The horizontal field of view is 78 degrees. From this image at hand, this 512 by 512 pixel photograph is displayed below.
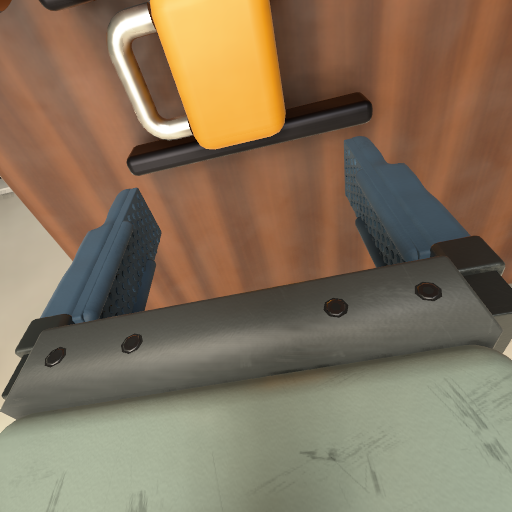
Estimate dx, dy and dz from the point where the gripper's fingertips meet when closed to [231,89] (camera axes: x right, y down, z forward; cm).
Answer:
(-0.6, -4.9, 0.1)

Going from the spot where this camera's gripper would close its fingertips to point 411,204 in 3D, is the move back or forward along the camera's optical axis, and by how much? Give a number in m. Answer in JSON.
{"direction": "back", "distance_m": 0.056}

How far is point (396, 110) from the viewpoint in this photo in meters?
0.222

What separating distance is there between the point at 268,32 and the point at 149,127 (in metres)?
0.082

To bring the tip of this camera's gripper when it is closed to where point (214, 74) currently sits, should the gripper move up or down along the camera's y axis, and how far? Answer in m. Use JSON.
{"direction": "up", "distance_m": 0.053}

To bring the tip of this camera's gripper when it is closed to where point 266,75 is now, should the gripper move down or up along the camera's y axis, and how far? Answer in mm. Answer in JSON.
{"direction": "up", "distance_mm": 54}

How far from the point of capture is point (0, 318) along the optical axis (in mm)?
524

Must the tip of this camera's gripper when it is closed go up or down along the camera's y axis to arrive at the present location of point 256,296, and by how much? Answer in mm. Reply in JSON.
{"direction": "down", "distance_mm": 41}

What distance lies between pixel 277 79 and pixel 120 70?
0.081m

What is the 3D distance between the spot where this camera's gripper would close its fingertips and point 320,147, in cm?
11.5

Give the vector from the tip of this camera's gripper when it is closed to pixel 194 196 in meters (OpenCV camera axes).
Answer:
(-0.046, -0.018, 0.110)

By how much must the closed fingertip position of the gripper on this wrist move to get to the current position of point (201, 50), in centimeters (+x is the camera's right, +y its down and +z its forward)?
(-1.9, -6.0, -1.1)

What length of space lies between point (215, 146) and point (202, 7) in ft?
0.197

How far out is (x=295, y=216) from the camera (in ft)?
0.915

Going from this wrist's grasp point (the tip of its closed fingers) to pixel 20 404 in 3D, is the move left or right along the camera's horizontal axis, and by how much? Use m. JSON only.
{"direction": "left", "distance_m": 0.041}

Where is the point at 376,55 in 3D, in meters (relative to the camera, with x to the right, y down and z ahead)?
(0.077, -0.127, 0.198)

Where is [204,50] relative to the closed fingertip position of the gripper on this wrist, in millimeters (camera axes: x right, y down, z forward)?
(-17, -60, -11)

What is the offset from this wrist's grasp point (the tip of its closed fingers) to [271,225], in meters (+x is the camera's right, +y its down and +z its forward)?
(0.020, 0.004, 0.134)

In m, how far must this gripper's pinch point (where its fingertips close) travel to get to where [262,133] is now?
0.039

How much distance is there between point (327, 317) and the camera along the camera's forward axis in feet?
0.199
